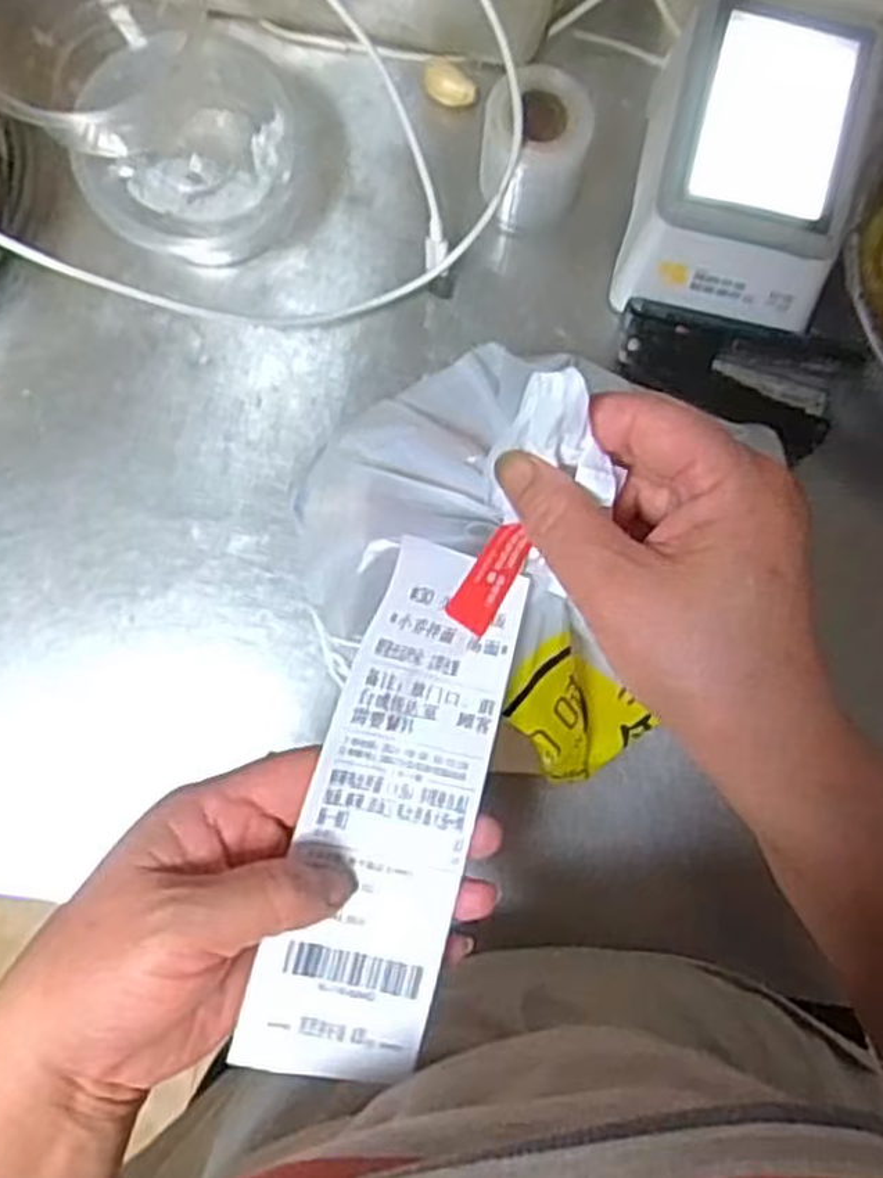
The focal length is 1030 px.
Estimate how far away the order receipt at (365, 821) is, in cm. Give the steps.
Endpoints: (458, 551), (309, 1078)
Actual size ≈ 17.4 cm
Size in the image = √((458 - 309)² + (1078 - 551)²) = 548 px
Distance = focal length · actual size / size in the image = 1030 · 17.4 / 548 = 32.7 cm
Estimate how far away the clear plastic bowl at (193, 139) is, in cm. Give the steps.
Endpoints: (208, 28), (208, 268)
Actual size ≈ 11.4 cm
Size in the image = 268 - 28 = 240 px
Distance = focal length · actual size / size in the image = 1030 · 11.4 / 240 = 48.9 cm
